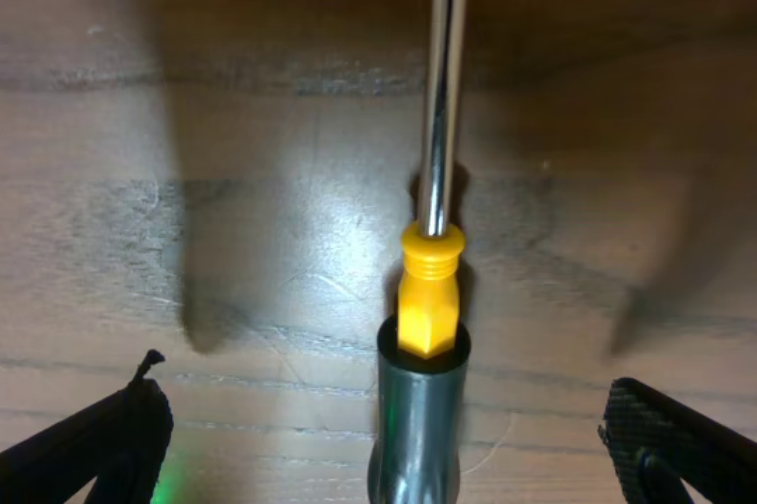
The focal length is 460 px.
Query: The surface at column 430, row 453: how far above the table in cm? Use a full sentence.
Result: Relative to the table, the height of the surface at column 430, row 453 is 1.8 centimetres.
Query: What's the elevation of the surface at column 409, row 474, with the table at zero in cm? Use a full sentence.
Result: Relative to the table, the height of the surface at column 409, row 474 is 1.8 centimetres.
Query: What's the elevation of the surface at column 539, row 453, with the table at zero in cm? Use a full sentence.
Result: Relative to the table, the height of the surface at column 539, row 453 is 0.0 centimetres.
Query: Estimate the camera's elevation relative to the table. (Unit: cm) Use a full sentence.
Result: The lens's height over the table is 7.1 centimetres.
